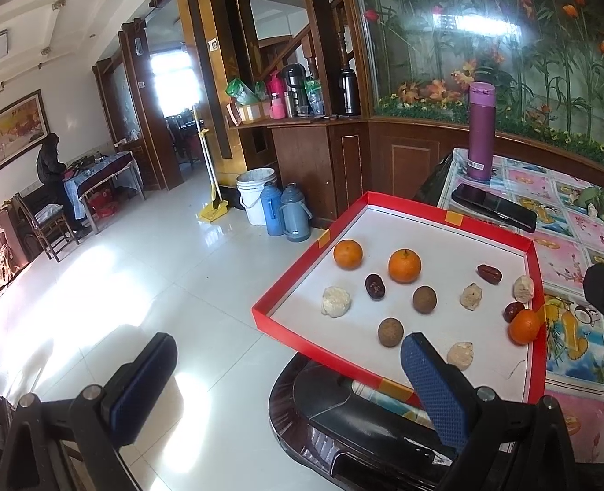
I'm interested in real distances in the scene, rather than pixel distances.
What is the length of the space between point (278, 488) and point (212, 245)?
1656mm

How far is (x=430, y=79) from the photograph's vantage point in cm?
112.7

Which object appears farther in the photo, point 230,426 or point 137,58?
point 137,58

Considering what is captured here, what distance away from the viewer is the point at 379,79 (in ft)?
4.297

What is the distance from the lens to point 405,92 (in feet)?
4.139

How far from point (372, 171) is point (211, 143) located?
54.73 inches

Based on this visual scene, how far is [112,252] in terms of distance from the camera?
2.121 metres

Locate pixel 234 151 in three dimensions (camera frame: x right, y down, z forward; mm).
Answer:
(-536, -760, 2044)

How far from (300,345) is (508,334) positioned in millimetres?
204

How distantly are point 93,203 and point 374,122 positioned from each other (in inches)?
138.96

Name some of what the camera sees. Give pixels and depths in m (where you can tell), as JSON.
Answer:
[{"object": "person", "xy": [50, 160]}, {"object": "tray", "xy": [445, 216], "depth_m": 0.337}]

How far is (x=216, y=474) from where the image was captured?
2.208 feet

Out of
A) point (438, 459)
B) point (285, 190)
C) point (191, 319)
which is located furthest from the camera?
point (285, 190)

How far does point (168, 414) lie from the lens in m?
0.881

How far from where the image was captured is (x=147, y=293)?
157.0cm

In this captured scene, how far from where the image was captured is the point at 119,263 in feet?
6.398

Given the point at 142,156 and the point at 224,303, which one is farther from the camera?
the point at 142,156

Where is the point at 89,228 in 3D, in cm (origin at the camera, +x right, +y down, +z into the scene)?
(-269.8, -25.2, 267.1)
